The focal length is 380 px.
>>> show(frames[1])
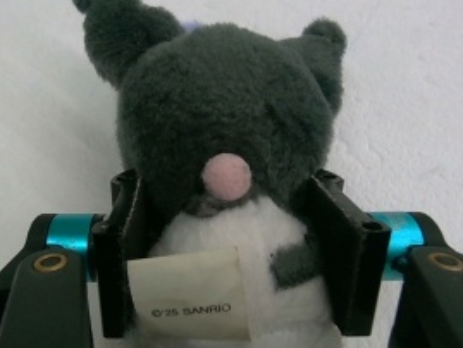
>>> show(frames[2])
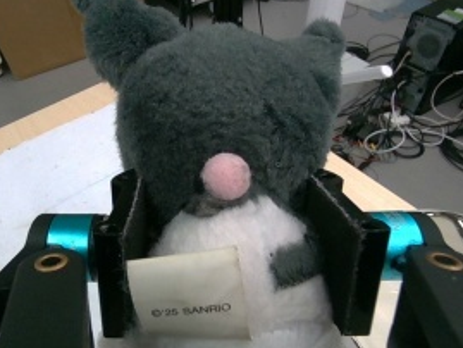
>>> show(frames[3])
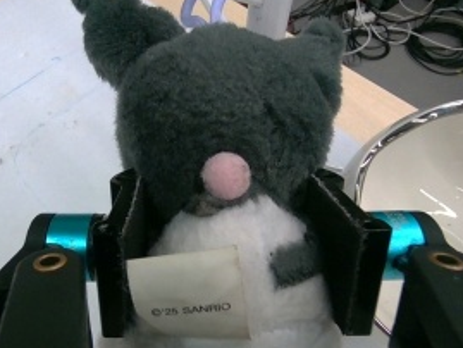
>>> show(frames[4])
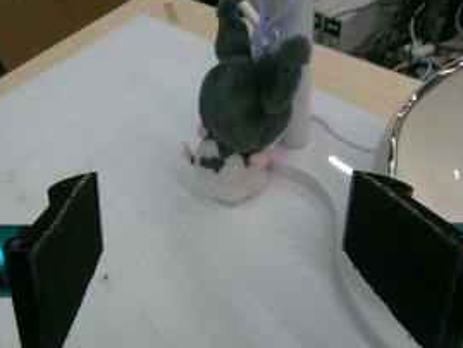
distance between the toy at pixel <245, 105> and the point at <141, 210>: 12.4cm
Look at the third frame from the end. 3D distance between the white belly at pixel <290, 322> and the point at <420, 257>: 2.7cm
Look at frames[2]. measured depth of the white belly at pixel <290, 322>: 7.5cm
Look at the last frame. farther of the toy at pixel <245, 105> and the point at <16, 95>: The point at <16, 95>
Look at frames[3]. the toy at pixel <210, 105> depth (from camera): 7.9cm
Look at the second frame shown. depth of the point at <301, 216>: 9.0cm
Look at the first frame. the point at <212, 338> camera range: 6.9cm
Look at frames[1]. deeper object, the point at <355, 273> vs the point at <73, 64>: The point at <73, 64>
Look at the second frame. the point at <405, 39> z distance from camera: 136.8cm
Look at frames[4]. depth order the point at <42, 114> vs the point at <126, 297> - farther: The point at <42, 114>
